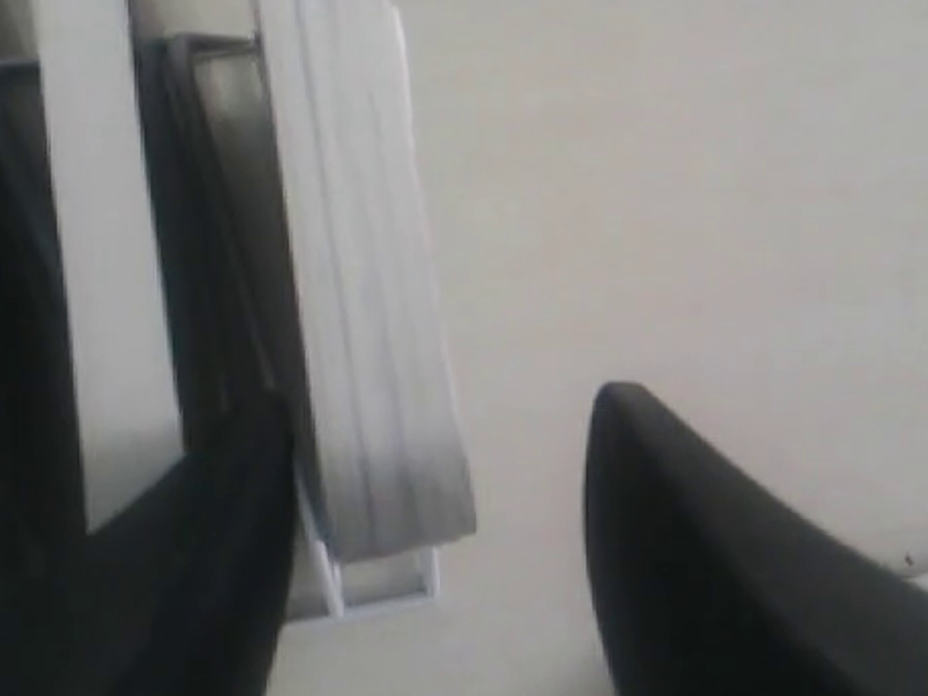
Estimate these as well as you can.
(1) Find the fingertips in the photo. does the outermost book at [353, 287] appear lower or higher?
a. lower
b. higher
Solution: b. higher
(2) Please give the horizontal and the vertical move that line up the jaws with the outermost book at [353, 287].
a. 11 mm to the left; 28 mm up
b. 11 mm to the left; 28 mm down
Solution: a. 11 mm to the left; 28 mm up
